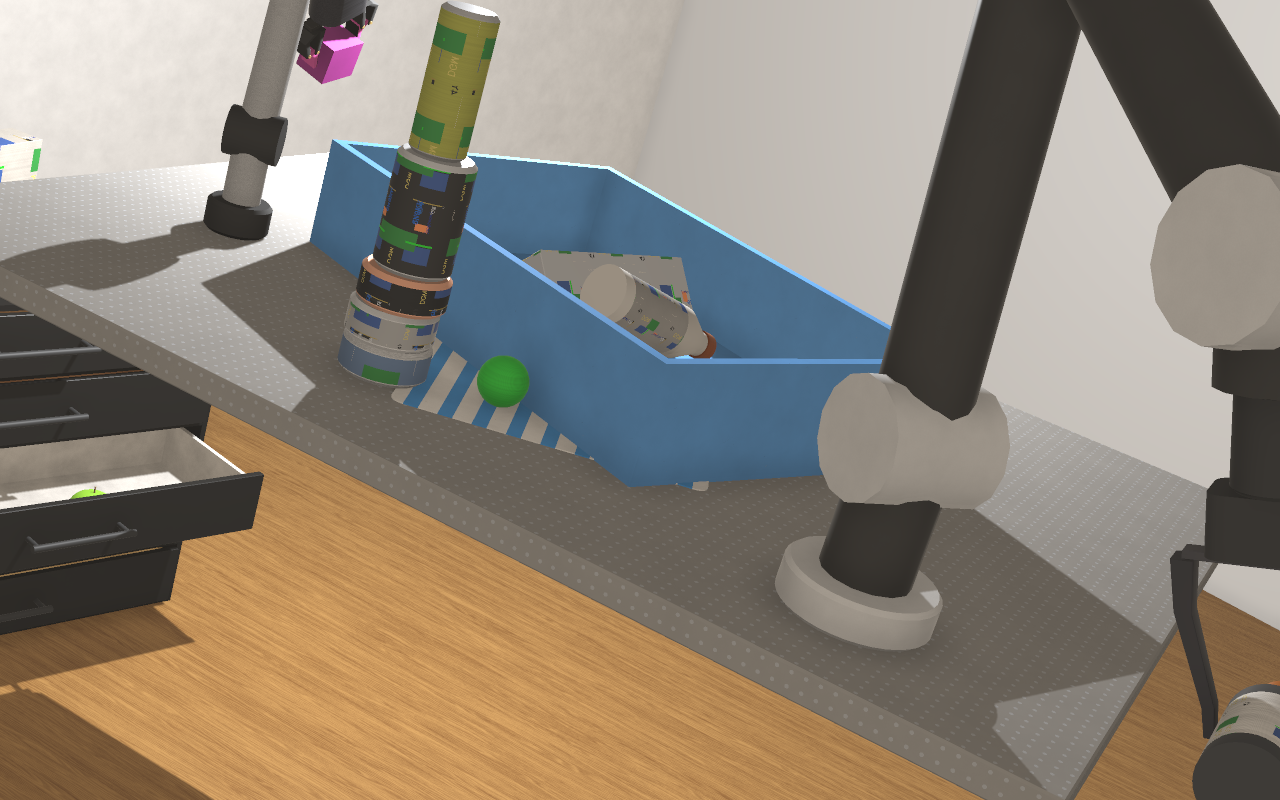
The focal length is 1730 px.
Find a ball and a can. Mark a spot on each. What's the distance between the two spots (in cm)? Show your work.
Ball: pixel (503, 381), depth ~ 159.2 cm
Can: pixel (424, 216), depth ~ 153.4 cm
Offset across the image ~ 16.0 cm
Depth offset = 159.2 - 153.4 = 5.8 cm
Straight-line distance = sqrt(offset across the image**2 + depth offset**2) = sqrt(16.0**2 + 5.8**2) = 17.0 cm
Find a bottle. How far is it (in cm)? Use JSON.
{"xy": [647, 313], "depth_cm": 165.5}
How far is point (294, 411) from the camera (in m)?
1.481
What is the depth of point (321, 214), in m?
1.917
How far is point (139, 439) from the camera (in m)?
2.870
